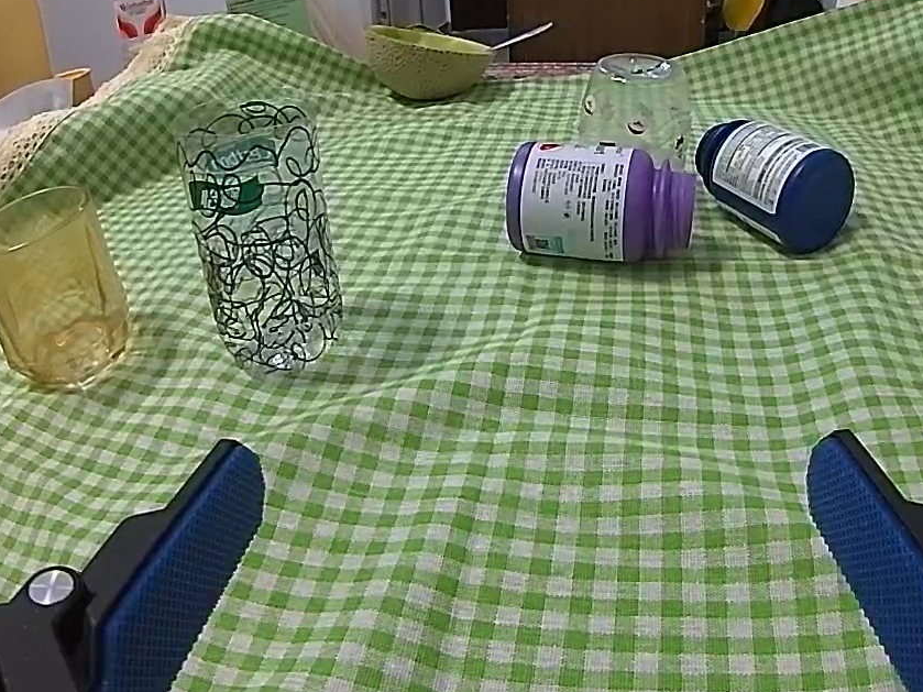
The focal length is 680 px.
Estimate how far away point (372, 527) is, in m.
0.220
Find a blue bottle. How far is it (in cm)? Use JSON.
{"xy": [776, 179], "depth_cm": 35.9}
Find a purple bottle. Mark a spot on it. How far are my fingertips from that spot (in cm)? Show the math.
Where the fingertips would meet: at (542, 432), depth: about 12.9 cm
Purple bottle: at (593, 205), depth: about 34.6 cm
Ahead = object depth - fingertip depth = 34.6 - 12.9 = 21.7 cm
Right of the fingertips: about 2.8 cm
Down from the fingertips: about -5.7 cm
Total distance = sqrt(ahead^2 + right^2 + down^2) = sqrt(21.7^2 + 2.8^2 + (-5.7)^2) = 22.6 cm
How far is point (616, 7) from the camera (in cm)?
121.0
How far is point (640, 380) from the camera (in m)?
0.279
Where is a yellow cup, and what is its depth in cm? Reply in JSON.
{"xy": [43, 268], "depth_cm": 25.2}
